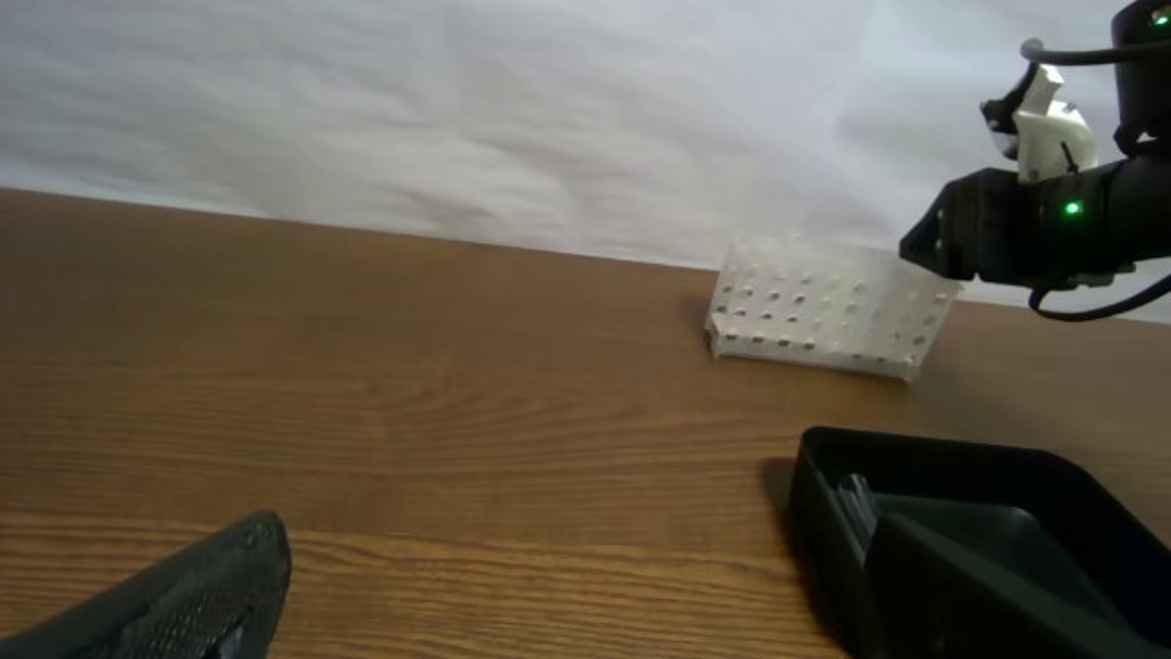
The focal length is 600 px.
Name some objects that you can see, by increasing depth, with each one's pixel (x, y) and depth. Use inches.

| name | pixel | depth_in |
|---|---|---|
| black plastic bin | [913, 546] | 3.2 |
| white perforated rack | [796, 299] | 18.6 |

